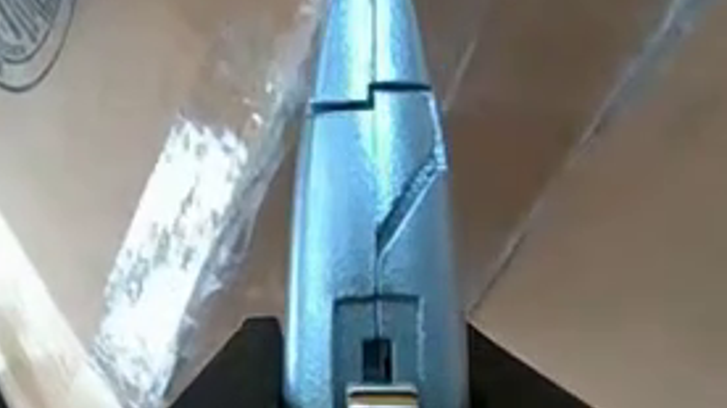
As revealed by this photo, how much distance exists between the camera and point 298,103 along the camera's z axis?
0.459 feet

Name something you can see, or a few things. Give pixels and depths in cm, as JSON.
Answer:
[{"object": "silver box cutter", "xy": [359, 243], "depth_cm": 8.1}]

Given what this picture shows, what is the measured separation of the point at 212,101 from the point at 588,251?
90mm

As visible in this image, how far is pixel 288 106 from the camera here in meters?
0.140

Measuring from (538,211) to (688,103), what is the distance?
0.040 metres

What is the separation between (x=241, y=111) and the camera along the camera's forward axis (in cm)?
14.7

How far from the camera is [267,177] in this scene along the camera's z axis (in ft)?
0.482

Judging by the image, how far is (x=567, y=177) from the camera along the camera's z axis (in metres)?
0.193

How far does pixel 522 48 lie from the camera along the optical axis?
0.159m

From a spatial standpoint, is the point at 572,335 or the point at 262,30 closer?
the point at 262,30

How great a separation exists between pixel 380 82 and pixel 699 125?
0.354 ft

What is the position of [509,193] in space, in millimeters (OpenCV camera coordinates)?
(31, -2, 191)

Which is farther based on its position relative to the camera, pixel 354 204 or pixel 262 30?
pixel 262 30

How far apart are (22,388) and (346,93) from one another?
1.163 ft

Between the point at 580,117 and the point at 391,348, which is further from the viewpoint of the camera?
the point at 580,117

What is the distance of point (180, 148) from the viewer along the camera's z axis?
0.159 m

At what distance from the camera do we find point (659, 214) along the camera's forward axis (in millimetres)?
180

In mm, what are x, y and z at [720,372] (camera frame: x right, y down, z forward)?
(70, 33, 174)
